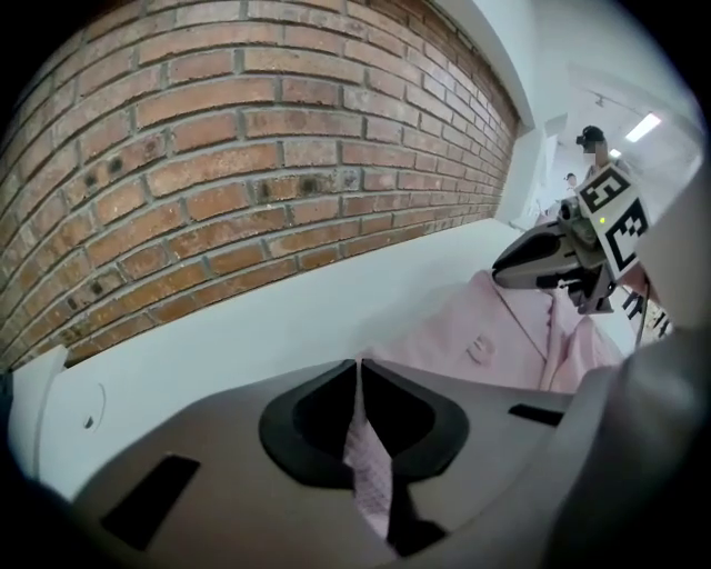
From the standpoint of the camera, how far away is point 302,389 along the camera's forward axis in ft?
0.21

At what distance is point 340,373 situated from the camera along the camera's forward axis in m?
0.09

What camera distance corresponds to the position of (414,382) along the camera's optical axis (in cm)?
7.0

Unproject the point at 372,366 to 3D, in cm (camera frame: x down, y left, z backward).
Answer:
(5.1, -1.1, -9.5)

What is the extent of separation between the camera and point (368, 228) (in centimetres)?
44.8

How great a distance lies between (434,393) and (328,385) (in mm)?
50

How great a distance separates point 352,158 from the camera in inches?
13.04

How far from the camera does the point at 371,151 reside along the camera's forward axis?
32.9cm

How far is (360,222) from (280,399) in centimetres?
43.2

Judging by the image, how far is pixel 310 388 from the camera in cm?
6.7

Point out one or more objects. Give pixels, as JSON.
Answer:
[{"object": "long white table", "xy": [277, 318]}]

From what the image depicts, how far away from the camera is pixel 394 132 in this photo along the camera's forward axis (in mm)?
317

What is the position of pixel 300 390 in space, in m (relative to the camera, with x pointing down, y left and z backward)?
(0.047, 0.024, -0.064)
